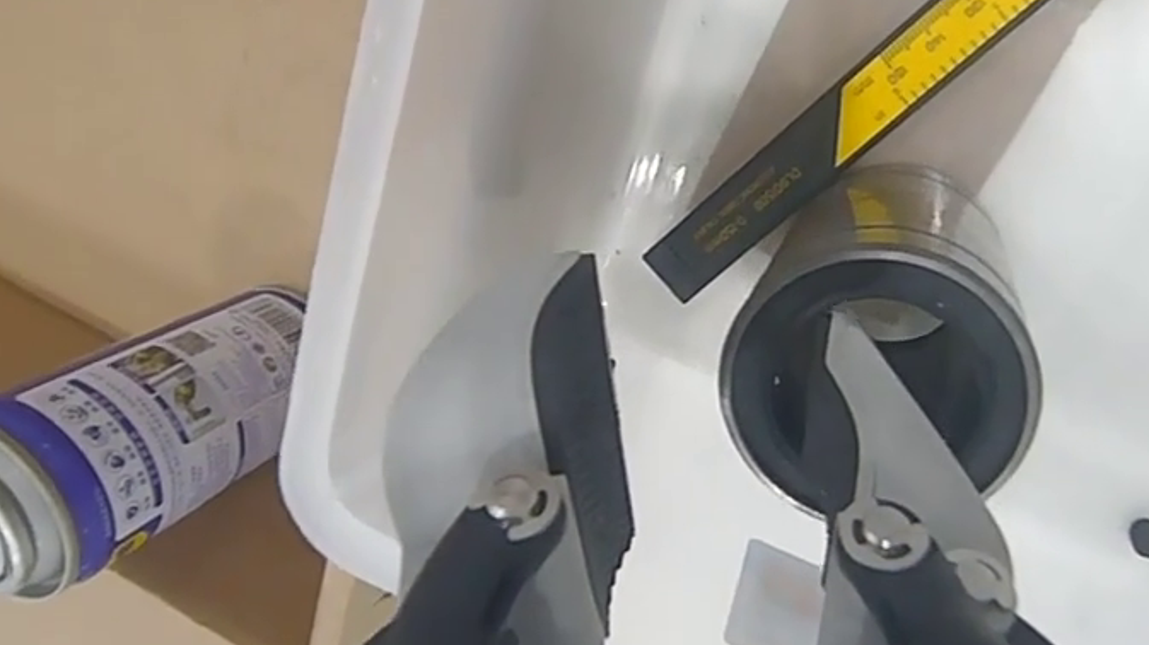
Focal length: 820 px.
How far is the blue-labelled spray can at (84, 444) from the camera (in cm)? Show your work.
Real span ≈ 4.1 cm
Endpoints: (54, 373), (129, 549)
Span in the image = √((129 - 54)² + (549 - 373)²) = 191 px
Distance = focal length × real span / span in the image = 820 × 4.1 / 191 = 17.6 cm
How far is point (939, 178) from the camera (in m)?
0.181
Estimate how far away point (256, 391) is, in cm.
20.6
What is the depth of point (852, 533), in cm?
9.5
